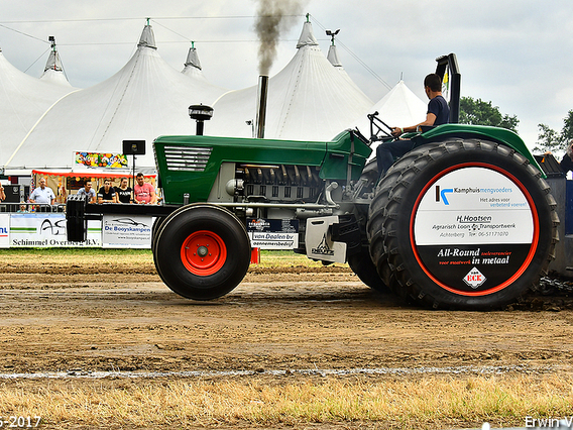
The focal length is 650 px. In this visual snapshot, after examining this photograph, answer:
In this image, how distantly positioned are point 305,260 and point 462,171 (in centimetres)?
735

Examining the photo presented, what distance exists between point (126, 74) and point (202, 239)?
2345 cm

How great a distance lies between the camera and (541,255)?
5827 millimetres

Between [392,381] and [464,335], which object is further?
[464,335]

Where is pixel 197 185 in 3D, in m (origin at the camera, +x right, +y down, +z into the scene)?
(-0.91, -0.30, 6.64)

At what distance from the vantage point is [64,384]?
3.38 metres

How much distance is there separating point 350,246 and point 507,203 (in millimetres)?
1483

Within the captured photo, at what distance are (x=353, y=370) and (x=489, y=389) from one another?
30.4 inches

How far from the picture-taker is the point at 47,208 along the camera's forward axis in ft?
48.4

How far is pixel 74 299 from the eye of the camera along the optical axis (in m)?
6.94

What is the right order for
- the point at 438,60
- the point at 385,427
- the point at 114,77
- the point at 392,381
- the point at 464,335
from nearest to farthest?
1. the point at 385,427
2. the point at 392,381
3. the point at 464,335
4. the point at 438,60
5. the point at 114,77

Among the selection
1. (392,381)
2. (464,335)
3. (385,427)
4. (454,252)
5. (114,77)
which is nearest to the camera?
(385,427)

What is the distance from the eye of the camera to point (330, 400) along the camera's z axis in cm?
312

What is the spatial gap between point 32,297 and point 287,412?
16.2 ft

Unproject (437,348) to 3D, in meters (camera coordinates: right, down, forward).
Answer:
(0.99, 0.88, 4.28)

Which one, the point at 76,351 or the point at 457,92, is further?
the point at 457,92

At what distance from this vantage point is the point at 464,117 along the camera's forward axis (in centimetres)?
6180

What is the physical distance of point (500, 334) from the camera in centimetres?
473

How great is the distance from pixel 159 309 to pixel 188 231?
77 centimetres

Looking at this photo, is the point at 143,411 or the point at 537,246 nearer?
the point at 143,411

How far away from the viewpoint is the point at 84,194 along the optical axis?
6764mm

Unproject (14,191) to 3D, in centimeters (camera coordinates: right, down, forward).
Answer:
(-852, -74, 2032)

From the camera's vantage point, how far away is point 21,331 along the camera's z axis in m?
4.74
